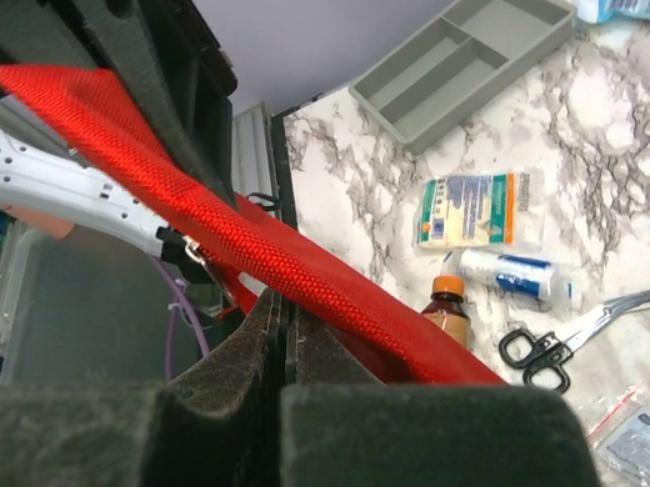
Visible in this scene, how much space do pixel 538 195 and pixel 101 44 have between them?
438 mm

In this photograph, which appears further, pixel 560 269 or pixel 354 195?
pixel 354 195

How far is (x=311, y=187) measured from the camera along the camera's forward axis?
0.627 m

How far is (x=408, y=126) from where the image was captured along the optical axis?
1.957 ft

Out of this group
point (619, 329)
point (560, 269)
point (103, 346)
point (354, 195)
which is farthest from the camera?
point (103, 346)

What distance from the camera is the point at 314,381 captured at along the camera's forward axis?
0.077m

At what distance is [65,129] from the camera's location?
0.110 metres

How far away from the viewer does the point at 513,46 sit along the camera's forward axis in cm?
58.2

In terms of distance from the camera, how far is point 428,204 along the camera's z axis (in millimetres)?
521

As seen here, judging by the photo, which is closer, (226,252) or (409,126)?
(226,252)

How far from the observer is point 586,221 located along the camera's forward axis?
1.486ft

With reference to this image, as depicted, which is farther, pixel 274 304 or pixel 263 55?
pixel 263 55

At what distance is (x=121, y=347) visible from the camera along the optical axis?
0.648 m

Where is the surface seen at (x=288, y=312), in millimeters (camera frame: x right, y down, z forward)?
(-9, 16, 117)

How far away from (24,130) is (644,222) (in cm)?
57.3

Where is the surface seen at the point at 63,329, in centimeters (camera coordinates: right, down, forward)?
(-39.3, 12.9, 72.2)

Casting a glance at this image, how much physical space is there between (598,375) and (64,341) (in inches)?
26.72

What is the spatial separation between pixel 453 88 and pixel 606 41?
0.544 feet

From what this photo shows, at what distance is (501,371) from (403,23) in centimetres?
48.1

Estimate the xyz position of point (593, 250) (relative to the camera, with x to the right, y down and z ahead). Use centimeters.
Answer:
(23.8, 0.6, 43.9)

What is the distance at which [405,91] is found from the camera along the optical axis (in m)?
0.589

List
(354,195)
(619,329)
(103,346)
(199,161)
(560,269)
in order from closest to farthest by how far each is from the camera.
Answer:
(199,161), (619,329), (560,269), (354,195), (103,346)
